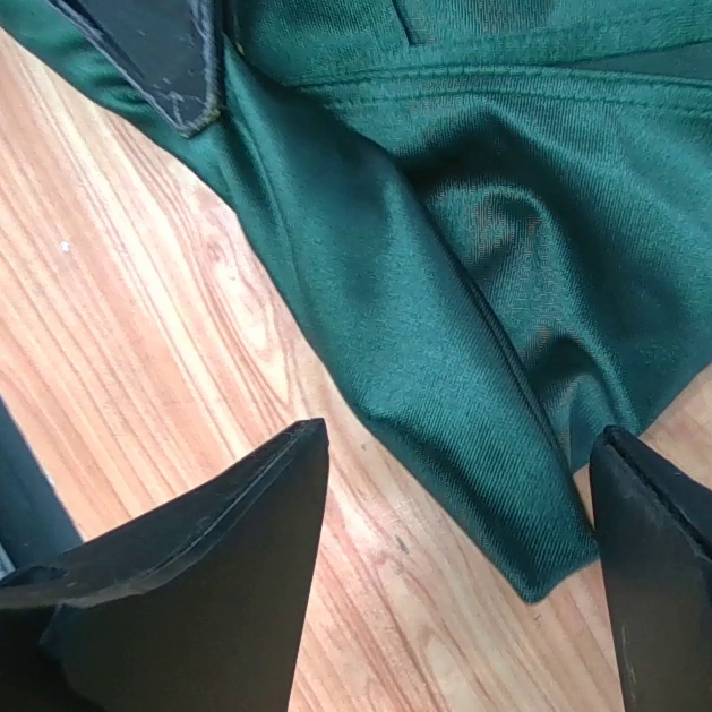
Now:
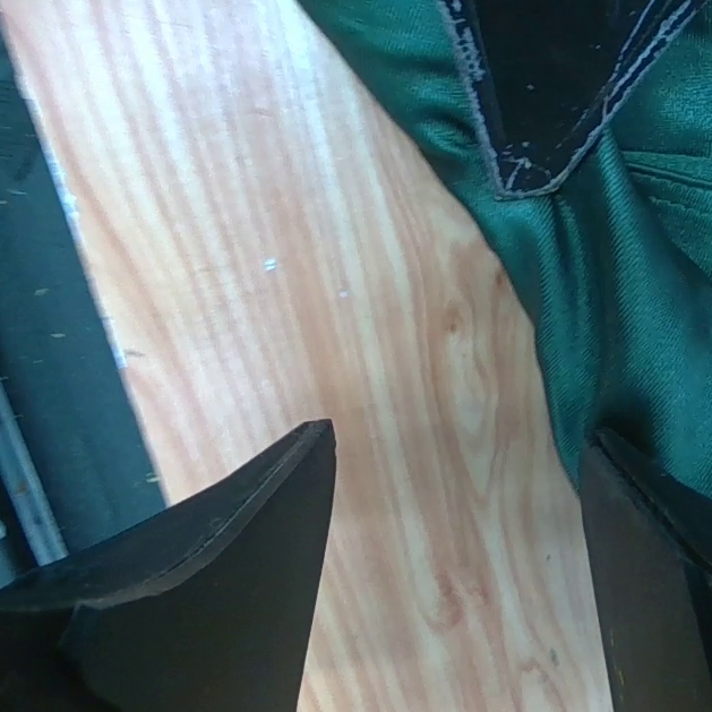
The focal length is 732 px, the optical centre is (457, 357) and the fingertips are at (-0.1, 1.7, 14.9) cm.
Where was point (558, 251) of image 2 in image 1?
[238, 165]
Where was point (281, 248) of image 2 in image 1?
[69, 231]
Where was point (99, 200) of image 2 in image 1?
out of view
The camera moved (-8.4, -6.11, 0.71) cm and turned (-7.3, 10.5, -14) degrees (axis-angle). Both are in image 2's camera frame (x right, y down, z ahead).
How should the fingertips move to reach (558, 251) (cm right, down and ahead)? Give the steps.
Match in image 1: (238, 165)
Lens distortion: small
With the camera's turn undone = (238, 165) rotated by (7.3, -10.5, 14) degrees = (141, -28)
Disparity in x = 141 − 558 = -417 px
Pixels from centre = 141 − 457 = -316 px
Depth = (focal length × move right − pixels from centre × move ahead) ÷ disparity = (732 × (-8.4) − (-316) × 0.71) ÷ (-417) = (-6148.8 − (-224.36)) ÷ (-417) = -5924.44 ÷ (-417) = 14.2 cm
Right of the camera = (x − centre x) × depth ÷ focal length = (558 − 457) × 14.2 ÷ 732 = 2.0 cm
Down from the camera = (y − centre y) × depth ÷ focal length = (251 − 357) × 14.2 ÷ 732 = -2.1 cm
Offset = (right, down, depth) − fingertips = (2.0, -2.1, 14.2) − (-0.1, 1.7, 14.9) = (2.1, -3.8, -0.7) cm
Between the fingers? no
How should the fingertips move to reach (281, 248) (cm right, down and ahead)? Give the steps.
Match in image 1: (69, 231)
Lens distortion: small
With the camera's turn undone = (69, 231) rotated by (7.3, -10.5, 14) degrees = (-80, -15)
Disparity in x = -80 − 281 = -361 px
Pixels from centre = -80 − 457 = -537 px
Depth = (focal length × move right − pixels from centre × move ahead) ÷ disparity = (732 × (-8.4) − (-537) × 0.71) ÷ (-361) = (-6148.8 − (-381.27)) ÷ (-361) = -5767.53 ÷ (-361) = 16.0 cm
Right of the camera = (x − centre x) × depth ÷ focal length = (281 − 457) × 16.0 ÷ 732 = -3.8 cm
Down from the camera = (y − centre y) × depth ÷ focal length = (248 − 357) × 16.0 ÷ 732 = -2.4 cm
Offset = (right, down, depth) − fingertips = (-3.8, -2.4, 16.0) − (-0.1, 1.7, 14.9) = (-3.7, -4.1, 1.1) cm
Between the fingers? no
